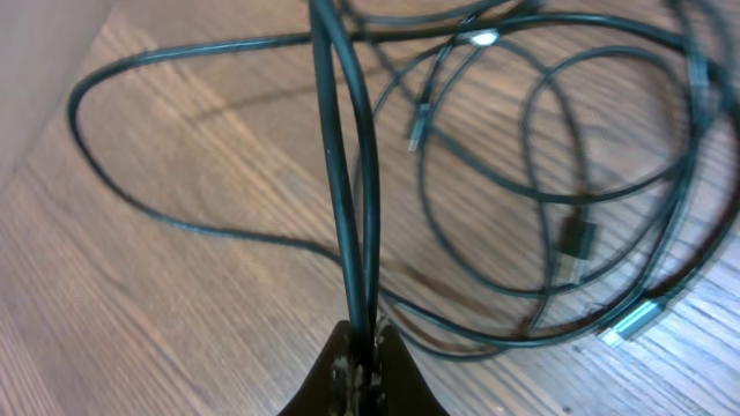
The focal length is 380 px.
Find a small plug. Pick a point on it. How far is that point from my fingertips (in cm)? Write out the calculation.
Where the fingertips would meet: pixel (367, 342), depth: about 9.5 cm
Small plug: pixel (579, 230), depth: about 18.3 cm
Forward = object depth - fingertip depth = 18.3 - 9.5 = 8.8 cm
Right of the fingertips: about 10.3 cm
Down from the fingertips: about -2.3 cm
Total distance = sqrt(forward^2 + right^2 + down^2) = sqrt(8.8^2 + 10.3^2 + (-2.3)^2) = 13.7 cm
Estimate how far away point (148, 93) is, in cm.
31.4
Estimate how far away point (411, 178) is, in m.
0.223
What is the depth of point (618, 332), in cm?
17.4
